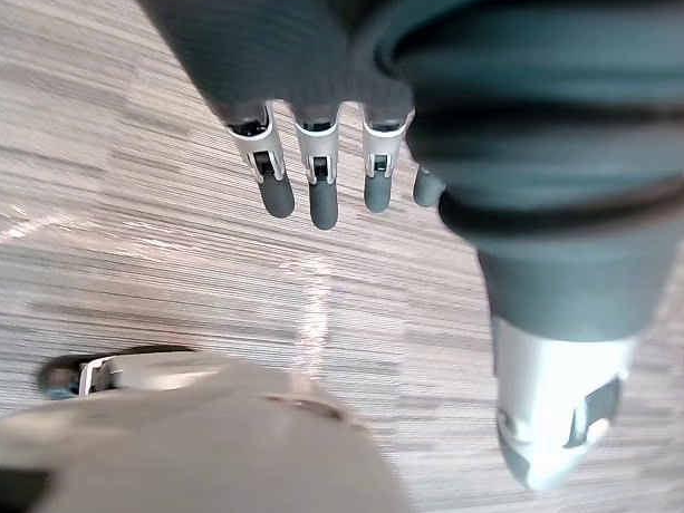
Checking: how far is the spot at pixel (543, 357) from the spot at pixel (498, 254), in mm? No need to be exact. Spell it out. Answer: twenty-three millimetres
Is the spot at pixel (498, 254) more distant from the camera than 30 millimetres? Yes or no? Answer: yes
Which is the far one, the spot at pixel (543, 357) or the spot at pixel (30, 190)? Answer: the spot at pixel (30, 190)
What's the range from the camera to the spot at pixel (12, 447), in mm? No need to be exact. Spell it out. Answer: one hundred fifty-one millimetres
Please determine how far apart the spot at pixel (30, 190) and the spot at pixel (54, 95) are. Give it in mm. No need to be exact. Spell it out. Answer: one hundred forty-three millimetres
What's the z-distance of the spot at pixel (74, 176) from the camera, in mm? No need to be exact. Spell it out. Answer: four hundred ninety-seven millimetres
